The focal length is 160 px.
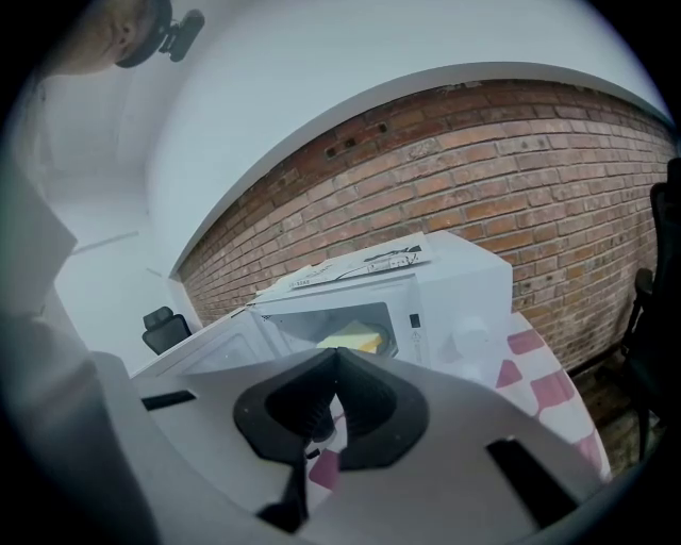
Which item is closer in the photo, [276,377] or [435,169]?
[276,377]

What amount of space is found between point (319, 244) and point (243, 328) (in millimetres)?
419

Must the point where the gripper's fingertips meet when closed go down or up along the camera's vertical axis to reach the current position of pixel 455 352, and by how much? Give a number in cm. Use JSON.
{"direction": "down", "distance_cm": 3.9}

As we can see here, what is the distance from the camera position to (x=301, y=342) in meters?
0.436

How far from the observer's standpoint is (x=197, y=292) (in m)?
1.383

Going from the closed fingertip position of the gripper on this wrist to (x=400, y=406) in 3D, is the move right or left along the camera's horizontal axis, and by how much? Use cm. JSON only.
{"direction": "right", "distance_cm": 2.9}

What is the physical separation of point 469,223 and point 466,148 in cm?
23.0

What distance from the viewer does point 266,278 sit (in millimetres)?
819

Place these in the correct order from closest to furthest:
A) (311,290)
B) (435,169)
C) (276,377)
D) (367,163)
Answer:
(276,377) → (311,290) → (435,169) → (367,163)

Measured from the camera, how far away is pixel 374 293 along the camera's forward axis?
0.658ft

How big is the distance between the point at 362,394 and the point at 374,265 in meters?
0.148

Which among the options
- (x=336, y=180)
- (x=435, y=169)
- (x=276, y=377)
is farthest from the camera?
(x=336, y=180)

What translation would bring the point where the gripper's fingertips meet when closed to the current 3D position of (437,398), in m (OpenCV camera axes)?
(0.045, -0.002, -0.059)

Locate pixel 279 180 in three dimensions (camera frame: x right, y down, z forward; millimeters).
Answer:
(-262, -379, 602)

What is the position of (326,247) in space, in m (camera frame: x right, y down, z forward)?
(-0.060, -0.089, 0.622)

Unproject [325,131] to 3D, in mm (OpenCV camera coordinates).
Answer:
(-54, -459, 433)

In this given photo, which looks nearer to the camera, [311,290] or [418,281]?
[418,281]

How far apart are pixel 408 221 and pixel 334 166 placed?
12.46 inches

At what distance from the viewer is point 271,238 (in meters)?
0.717

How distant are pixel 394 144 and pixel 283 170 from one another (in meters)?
0.436

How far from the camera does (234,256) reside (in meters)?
0.881

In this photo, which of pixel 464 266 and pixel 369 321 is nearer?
pixel 464 266

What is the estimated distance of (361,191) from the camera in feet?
1.653

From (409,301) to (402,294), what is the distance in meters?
0.013

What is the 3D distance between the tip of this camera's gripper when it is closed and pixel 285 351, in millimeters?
319

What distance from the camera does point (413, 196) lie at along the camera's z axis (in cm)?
44.9

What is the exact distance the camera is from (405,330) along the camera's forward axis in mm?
202
